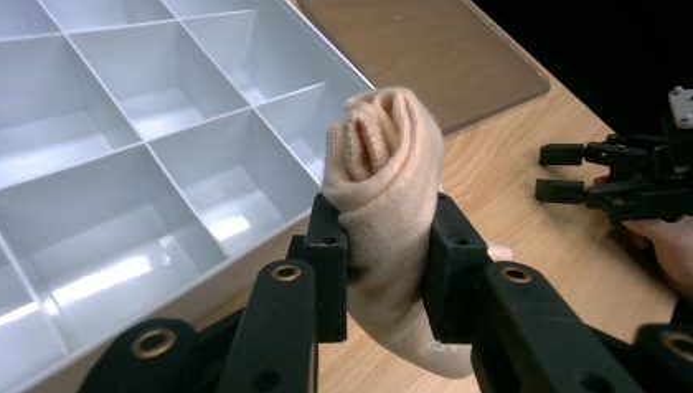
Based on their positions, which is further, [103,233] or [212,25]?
[212,25]

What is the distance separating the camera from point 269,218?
0.751 ft

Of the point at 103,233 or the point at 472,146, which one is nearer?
the point at 103,233

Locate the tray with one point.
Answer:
(200, 98)

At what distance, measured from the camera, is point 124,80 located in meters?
0.22

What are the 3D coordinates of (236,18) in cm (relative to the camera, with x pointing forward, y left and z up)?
(24.6, 7.6, 12.3)

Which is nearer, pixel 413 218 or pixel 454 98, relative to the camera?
pixel 413 218

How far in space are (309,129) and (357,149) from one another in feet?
0.60

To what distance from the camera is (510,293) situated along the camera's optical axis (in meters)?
0.06

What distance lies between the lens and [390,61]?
0.38m

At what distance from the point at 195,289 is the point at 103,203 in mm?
91

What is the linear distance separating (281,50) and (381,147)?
20.2cm

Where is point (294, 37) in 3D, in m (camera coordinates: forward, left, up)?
(0.239, 0.035, 0.107)

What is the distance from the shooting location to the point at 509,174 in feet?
1.17

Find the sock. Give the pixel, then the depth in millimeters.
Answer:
(391, 197), 80 millimeters

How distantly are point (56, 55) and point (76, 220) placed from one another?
0.09 m

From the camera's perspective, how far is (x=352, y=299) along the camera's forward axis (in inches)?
3.78

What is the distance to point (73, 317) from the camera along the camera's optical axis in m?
0.16

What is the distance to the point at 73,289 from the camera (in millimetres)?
169
